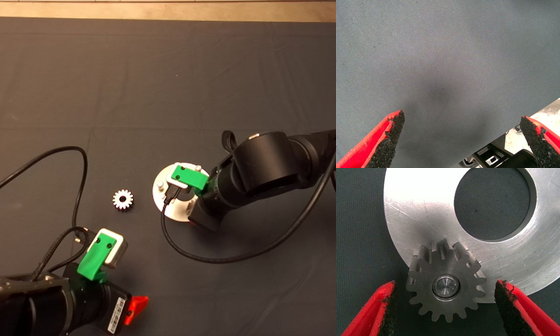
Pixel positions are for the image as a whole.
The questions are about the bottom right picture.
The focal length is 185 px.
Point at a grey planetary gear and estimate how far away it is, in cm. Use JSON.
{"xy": [445, 285], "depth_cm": 9.4}
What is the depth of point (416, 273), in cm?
9.3
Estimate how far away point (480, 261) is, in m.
0.120
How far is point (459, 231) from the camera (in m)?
0.116
